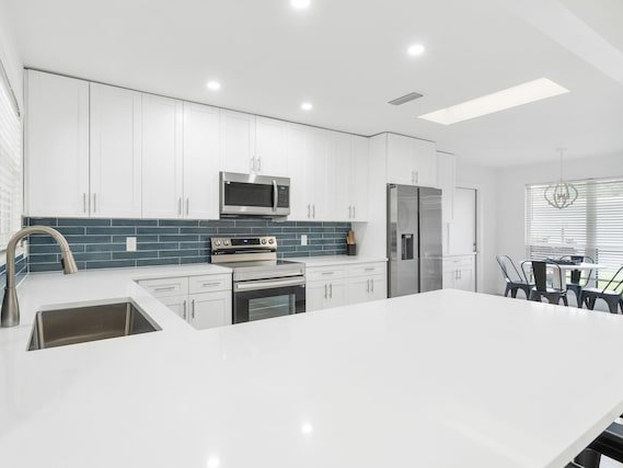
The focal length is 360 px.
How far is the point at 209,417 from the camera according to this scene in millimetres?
639

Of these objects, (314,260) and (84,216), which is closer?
(84,216)

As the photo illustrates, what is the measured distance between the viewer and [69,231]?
9.22ft

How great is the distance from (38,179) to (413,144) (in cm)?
377

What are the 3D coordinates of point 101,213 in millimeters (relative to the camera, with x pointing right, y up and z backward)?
(-1621, 160, -2698)

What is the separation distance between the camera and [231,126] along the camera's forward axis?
3.31 meters

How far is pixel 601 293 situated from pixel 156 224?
17.4 feet

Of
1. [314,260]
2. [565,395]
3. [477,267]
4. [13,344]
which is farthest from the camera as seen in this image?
[477,267]

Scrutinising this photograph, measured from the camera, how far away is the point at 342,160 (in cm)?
413

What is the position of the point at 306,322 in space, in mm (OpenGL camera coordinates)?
(-21, -323, -1306)

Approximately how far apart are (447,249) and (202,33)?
16.3 ft

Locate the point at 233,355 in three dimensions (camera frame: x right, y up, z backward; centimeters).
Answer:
(-21, -33, -95)

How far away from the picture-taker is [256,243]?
3692 millimetres

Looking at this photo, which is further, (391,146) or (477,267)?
(477,267)

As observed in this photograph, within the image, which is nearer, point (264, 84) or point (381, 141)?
point (264, 84)

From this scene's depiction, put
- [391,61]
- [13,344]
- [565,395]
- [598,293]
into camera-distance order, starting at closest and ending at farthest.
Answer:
[565,395] → [13,344] → [391,61] → [598,293]

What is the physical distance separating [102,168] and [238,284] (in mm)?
1390

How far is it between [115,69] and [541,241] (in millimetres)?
6713

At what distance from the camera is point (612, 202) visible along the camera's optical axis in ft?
18.3

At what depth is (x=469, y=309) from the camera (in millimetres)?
1577

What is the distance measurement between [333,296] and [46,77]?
2.96m

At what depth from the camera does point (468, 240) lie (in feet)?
20.8

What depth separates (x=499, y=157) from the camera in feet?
18.6
